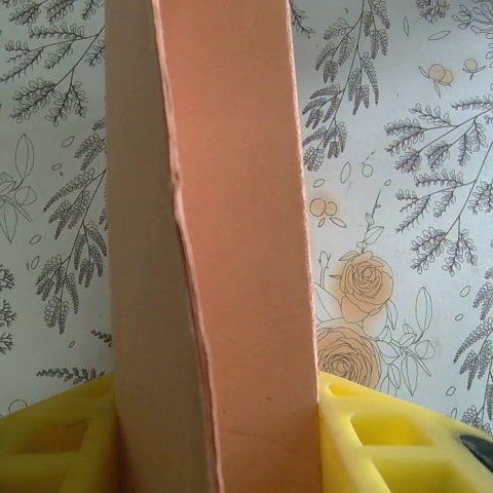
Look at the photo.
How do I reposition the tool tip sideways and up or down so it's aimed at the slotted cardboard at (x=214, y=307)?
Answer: left by 0.2 cm, up by 3.3 cm
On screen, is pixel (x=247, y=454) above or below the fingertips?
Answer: below
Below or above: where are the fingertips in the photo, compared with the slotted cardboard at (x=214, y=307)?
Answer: below
